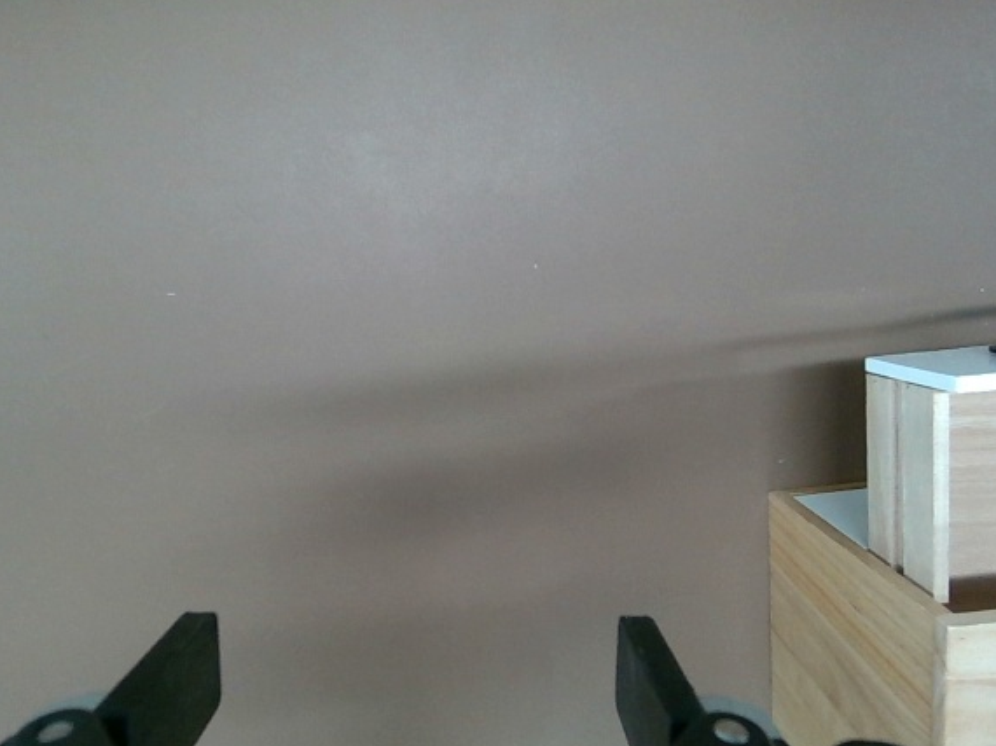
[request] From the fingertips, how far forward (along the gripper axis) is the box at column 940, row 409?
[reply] 21.0 centimetres
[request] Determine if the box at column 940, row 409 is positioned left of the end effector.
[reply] no
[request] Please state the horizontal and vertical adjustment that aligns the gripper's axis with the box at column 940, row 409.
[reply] right 27.4 centimetres; up 2.5 centimetres
